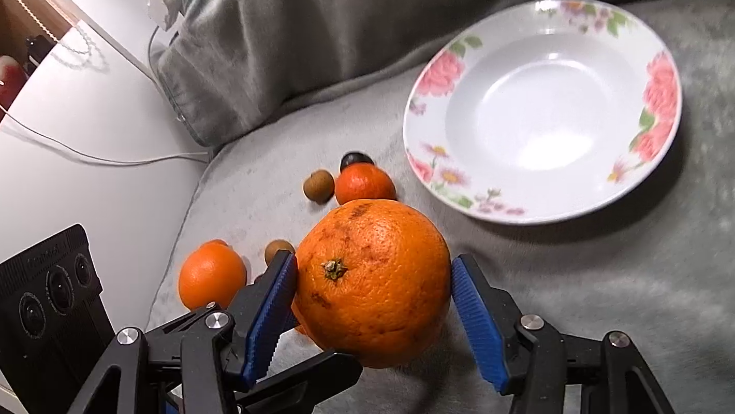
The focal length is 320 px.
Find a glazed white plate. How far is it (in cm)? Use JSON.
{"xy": [550, 106], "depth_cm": 17.3}
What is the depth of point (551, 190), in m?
0.138
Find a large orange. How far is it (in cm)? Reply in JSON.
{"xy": [372, 284], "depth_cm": 10.1}
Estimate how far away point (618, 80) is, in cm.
14.1
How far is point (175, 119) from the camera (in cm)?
48.8
